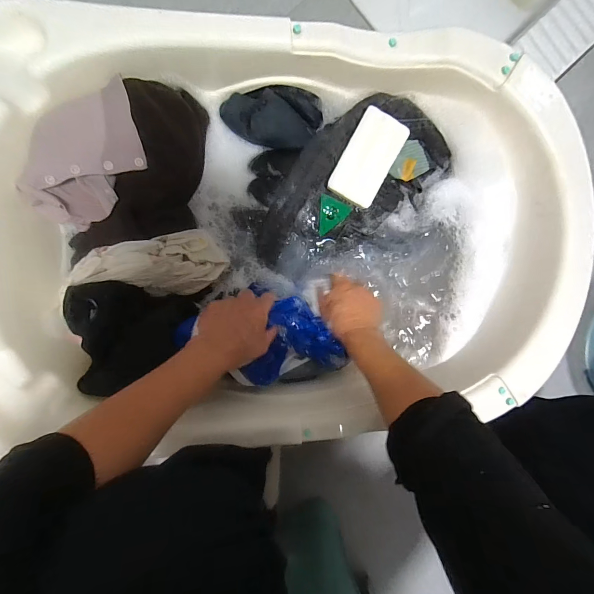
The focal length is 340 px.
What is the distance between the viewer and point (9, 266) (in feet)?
1.322

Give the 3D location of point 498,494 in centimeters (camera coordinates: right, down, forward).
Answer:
(16.2, 15.9, 27.5)

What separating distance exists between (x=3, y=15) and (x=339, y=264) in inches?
19.04

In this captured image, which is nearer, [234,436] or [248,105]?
[234,436]

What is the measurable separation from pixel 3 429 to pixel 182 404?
236 mm

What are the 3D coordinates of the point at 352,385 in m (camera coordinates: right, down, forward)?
(0.082, 0.133, 0.510)

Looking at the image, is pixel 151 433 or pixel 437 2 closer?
pixel 151 433

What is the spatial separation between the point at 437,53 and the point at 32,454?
1.960 feet

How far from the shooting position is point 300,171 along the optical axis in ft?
1.590

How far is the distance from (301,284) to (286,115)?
0.242 m

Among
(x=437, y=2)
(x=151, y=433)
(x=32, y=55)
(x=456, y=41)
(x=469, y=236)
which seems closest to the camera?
(x=151, y=433)

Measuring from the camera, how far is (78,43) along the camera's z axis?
0.384 m

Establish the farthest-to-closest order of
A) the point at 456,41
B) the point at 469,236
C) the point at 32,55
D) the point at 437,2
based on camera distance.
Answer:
the point at 437,2, the point at 469,236, the point at 456,41, the point at 32,55

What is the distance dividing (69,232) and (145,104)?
0.218 m

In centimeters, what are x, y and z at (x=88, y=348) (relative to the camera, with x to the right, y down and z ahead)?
(-25.3, 6.2, 41.6)

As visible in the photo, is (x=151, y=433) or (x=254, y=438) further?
(x=254, y=438)

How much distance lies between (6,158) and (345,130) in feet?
1.362

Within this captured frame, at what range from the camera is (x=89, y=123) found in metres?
0.399

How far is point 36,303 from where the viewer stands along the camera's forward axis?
432 millimetres

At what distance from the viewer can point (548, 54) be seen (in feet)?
2.185

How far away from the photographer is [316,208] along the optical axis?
497 millimetres

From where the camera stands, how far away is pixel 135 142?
1.339 ft

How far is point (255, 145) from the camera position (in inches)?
19.01
